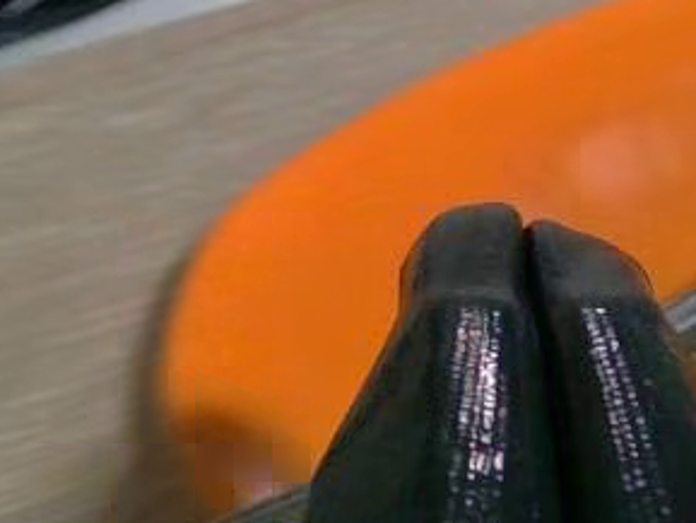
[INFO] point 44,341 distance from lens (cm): 22
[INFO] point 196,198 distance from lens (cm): 24
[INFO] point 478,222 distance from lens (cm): 10
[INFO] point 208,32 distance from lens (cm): 32
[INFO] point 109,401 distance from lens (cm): 20
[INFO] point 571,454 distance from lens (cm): 7
